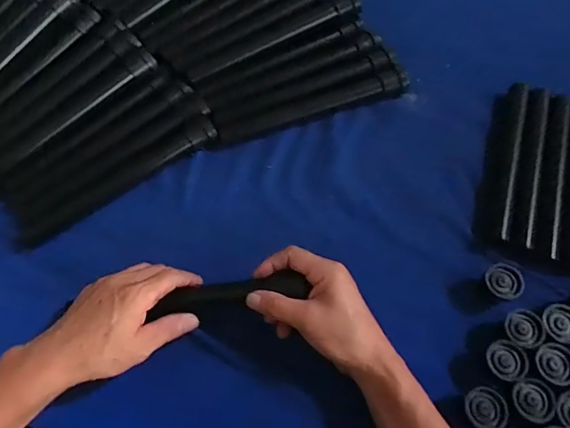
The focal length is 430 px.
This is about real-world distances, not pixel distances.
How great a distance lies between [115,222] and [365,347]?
1.057 ft

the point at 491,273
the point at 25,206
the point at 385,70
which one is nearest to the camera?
the point at 491,273

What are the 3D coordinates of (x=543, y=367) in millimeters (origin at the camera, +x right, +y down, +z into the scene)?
(226, 135, 386)

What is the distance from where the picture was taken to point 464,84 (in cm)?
56.1

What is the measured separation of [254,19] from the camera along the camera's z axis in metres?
0.57

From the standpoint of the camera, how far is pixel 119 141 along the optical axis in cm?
51.9

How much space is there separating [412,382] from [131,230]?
13.60 inches

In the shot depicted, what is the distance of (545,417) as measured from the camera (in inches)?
14.62

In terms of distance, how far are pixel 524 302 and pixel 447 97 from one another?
10.92 inches

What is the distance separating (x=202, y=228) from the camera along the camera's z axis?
1.686ft

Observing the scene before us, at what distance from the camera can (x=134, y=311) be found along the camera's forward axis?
364 mm

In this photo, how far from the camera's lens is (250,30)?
568 mm

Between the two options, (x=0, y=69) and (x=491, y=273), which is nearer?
(x=491, y=273)

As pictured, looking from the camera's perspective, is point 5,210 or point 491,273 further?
point 5,210

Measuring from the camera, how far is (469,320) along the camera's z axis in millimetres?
427

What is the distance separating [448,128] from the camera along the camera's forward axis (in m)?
0.55

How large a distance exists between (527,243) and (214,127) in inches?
14.52

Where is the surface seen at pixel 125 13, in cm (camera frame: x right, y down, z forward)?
(-21.3, -26.6, 56.6)

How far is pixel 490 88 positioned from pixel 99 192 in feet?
1.64

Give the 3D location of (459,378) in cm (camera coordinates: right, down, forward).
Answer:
(16.1, 15.2, 40.4)

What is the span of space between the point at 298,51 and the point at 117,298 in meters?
0.38

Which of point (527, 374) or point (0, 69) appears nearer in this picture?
point (527, 374)

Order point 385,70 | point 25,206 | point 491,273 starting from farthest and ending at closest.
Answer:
point 385,70 → point 25,206 → point 491,273
